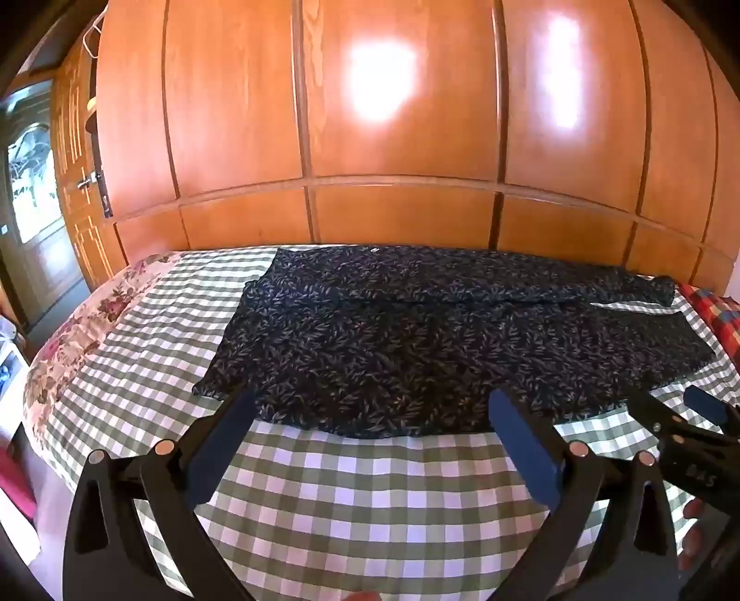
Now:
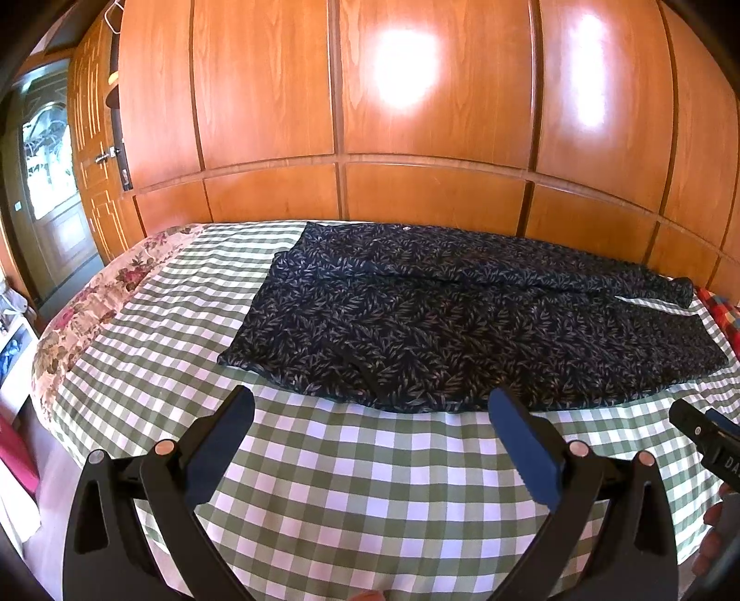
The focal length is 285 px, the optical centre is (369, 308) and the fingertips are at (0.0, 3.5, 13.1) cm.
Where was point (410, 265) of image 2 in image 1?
[375, 289]
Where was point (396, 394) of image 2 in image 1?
[356, 420]
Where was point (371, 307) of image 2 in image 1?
[336, 334]
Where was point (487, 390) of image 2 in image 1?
[449, 413]
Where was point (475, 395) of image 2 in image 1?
[435, 419]
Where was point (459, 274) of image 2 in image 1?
[424, 295]
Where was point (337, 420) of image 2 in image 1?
[302, 447]
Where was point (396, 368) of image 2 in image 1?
[358, 395]
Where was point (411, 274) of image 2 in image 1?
[376, 298]
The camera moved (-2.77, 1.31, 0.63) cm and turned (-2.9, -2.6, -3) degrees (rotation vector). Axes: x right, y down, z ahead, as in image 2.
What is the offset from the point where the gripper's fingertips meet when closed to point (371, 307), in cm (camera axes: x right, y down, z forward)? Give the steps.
Same point in image 1: (336, 334)
Lens distortion: small
Corrected for the turn = (336, 334) rotated by (2.9, 2.6, 3) degrees = (348, 318)
Disparity in x = 348 - 371 = -23 px
Pixels from centre = 348 - 369 = -21 px
Depth = (focal length · move right - pixels from centre · move ahead) / disparity = (285 · (-2.77) - (-21) · 0.63) / (-23) = (-789.45 - (-13.23)) / (-23) = -776.22 / (-23) = 33.7 cm
Right of the camera = (x - centre x) · depth / focal length = (371 - 369) · 33.7 / 285 = 0.2 cm
Down from the camera = (y - centre y) · depth / focal length = (307 - 308) · 33.7 / 285 = -0.1 cm
From the fingertips = (right, down, depth) - fingertips = (0.2, -0.1, 33.7) - (0.0, 3.5, 13.1) = (0.2, -3.6, 20.6) cm
Would closing now pinch that exact spot? no
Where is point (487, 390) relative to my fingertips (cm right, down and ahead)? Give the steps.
Same point in image 1: (449, 413)
Lens distortion: too large to triangulate
Depth by eye ≈ 23.1 cm
Right of the camera ≈ 10.5 cm
Down from the camera ≈ 7.4 cm
From the fingertips = (right, down, depth) - fingertips = (10.5, 7.4, 23.1) - (0.0, 3.5, 13.1) = (10.5, 3.9, 10.0) cm
Would closing now pinch that exact spot? no
